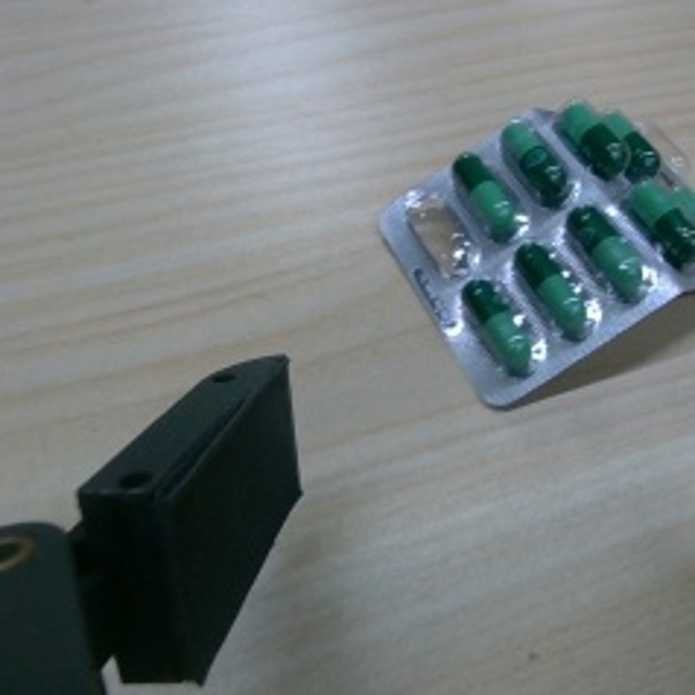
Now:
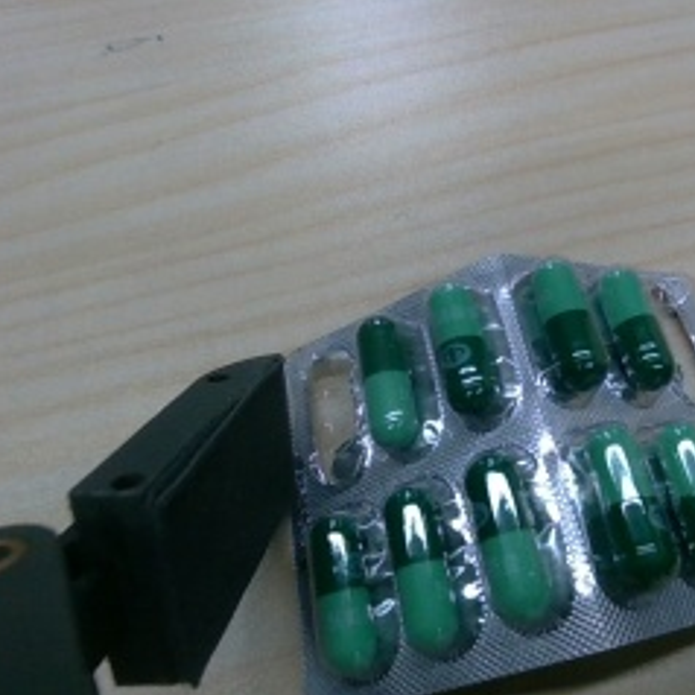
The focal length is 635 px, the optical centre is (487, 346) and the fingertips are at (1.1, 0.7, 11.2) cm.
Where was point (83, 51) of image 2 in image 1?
out of view
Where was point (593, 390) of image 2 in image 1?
[619, 176]
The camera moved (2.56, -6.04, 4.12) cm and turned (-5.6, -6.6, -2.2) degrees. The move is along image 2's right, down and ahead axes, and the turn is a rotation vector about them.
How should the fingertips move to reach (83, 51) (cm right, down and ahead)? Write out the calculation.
Same point in image 1: out of view, so can't triangulate
Depth by eye ≈ 14.9 cm
Right of the camera = (x - centre x) · depth / focal length = (83 - 487) · 14.9 / 635 = -9.5 cm
Down from the camera = (y - centre y) · depth / focal length = (51 - 346) · 14.9 / 635 = -6.9 cm
From the fingertips = (right, down, depth) - fingertips = (-9.5, -6.9, 14.9) - (1.1, 0.7, 11.2) = (-10.6, -7.6, 3.7) cm
Is that point where the fingertips would close? no
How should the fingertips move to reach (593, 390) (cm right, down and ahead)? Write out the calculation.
Same point in image 1: (619, 176)
Lens distortion: small
Without the rotation = (619, 176) rotated by (5.6, 6.6, 2.2) degrees = (711, 108)
Shift in y = 108 - 390 = -282 px
Pixels from centre = 108 - 346 = -238 px
Depth = (focal length · move down - pixels from centre · move ahead) / shift = (635 · (-6.04) - (-238) · 4.12) / (-282) = (-3835.4 - (-980.56)) / (-282) = -2854.84 / (-282) = 10.1 cm
Right of the camera = (x - centre x) · depth / focal length = (593 - 487) · 10.1 / 635 = 1.7 cm
Down from the camera = (y - centre y) · depth / focal length = (390 - 346) · 10.1 / 635 = 0.7 cm
From the fingertips = (right, down, depth) - fingertips = (1.7, 0.7, 10.1) - (1.1, 0.7, 11.2) = (0.6, 0.0, -1.1) cm
Is that point where the fingertips would close? yes
